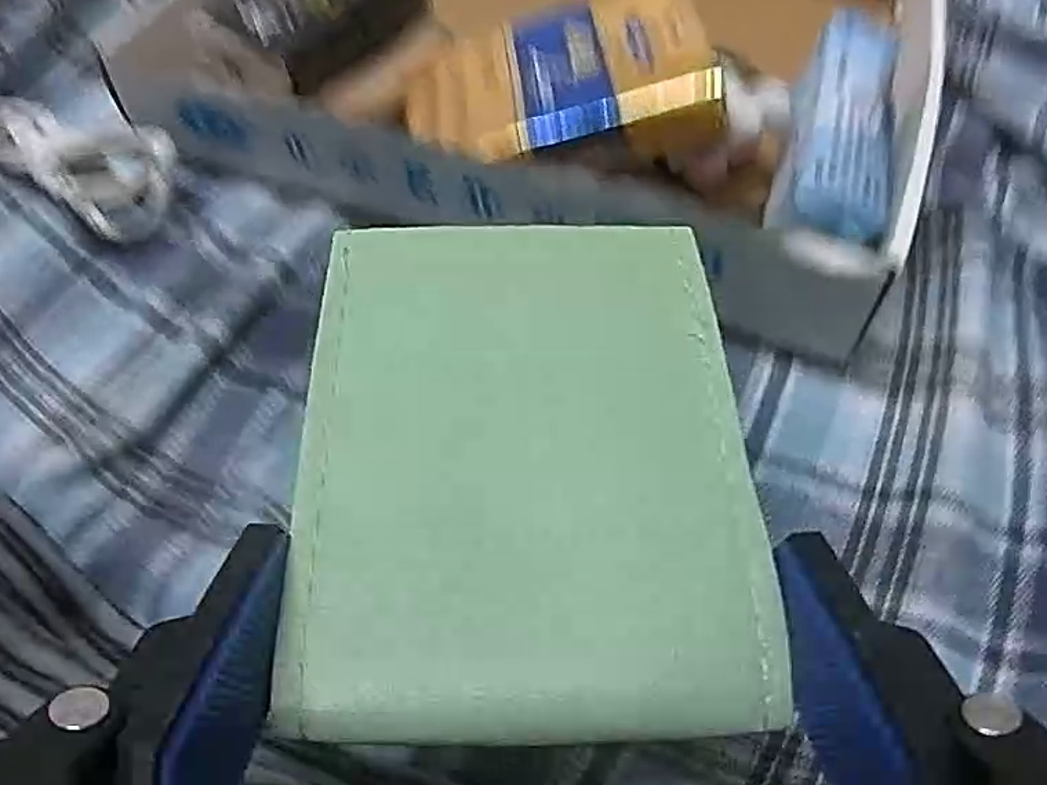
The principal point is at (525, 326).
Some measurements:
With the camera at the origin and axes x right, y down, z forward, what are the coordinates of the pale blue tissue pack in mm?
(75, -45, 186)
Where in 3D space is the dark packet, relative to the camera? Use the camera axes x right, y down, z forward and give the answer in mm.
(-57, -94, 238)
